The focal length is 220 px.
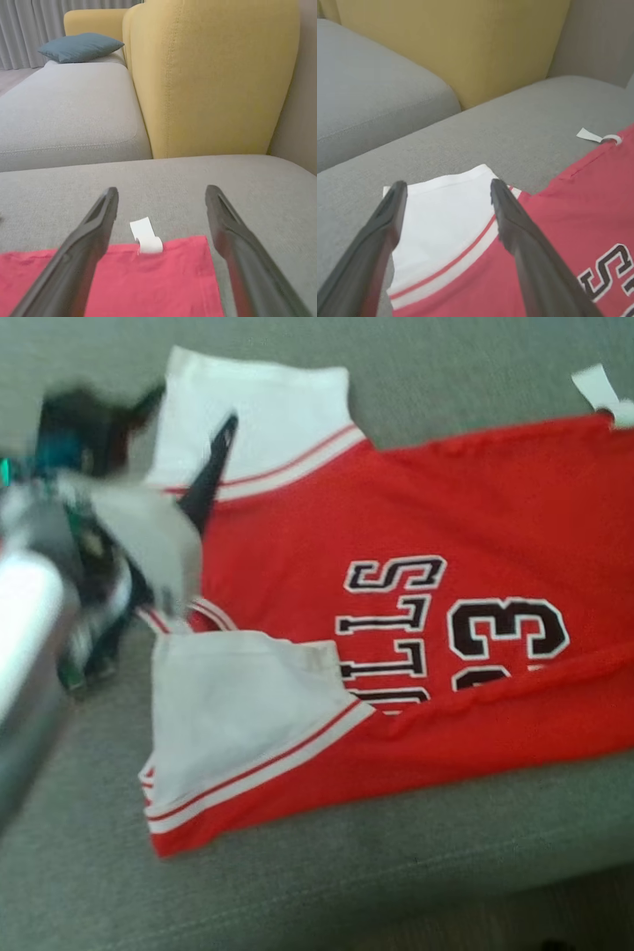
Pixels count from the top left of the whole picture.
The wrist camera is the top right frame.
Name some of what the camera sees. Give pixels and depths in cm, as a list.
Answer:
- white sleeve (439, 220): 21.8 cm

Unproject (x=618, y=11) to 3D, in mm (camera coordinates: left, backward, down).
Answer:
(-358, -580, -368)

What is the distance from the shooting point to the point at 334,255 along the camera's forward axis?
0.182 m

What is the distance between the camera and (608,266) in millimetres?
205

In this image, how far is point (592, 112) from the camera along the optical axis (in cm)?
42.8

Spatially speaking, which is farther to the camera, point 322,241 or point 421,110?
point 421,110

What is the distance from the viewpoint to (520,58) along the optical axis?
582 mm

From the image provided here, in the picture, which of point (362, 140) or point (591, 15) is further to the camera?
point (591, 15)

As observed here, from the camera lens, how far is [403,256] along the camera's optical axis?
188 mm

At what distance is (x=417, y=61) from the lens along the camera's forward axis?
715mm

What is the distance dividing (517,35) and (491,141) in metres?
0.335

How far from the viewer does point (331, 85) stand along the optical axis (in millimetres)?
461

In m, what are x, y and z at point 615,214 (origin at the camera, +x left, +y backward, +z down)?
(-0.149, -0.244, 0.061)

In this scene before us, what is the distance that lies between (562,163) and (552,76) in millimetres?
553

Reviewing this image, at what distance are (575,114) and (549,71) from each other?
405 millimetres

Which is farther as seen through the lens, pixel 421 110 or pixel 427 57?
pixel 427 57

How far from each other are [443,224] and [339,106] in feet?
1.217

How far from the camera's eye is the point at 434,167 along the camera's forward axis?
28.2 cm
